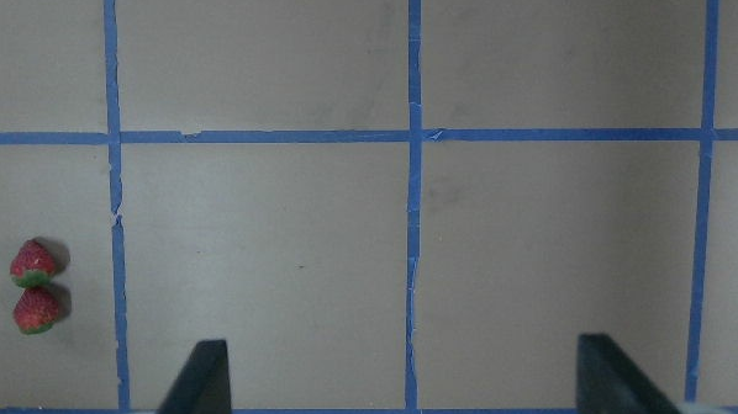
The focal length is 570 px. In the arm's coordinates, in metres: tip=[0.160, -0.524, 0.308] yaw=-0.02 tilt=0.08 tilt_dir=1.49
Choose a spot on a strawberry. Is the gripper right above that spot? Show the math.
Strawberry: pixel (31, 269)
Going straight down, the gripper lands at: (373, 205)
Offset right in the image: about -0.271 m
Offset up in the image: about -0.041 m
Image right, in the arm's axes = (cos(yaw), sin(yaw)) = (cos(-0.02), sin(-0.02)) = (1.000, -0.020)
Image up, in the arm's axes = (-sin(yaw), cos(yaw)) = (0.020, 1.000)
Move = offset right * image right + offset up * image up = -0.271 * (1.000, -0.020) + (-0.041) * (0.020, 1.000) = (-0.272, -0.036) m
Target = tip + move = (0.160, -0.524) + (-0.272, -0.036) = (-0.112, -0.560) m
Length of the move = sqrt((-0.272)^2 + (-0.036)^2) = 0.274 m
Lined up (within 0.02 m)? 0.274 >= 0.02, so no
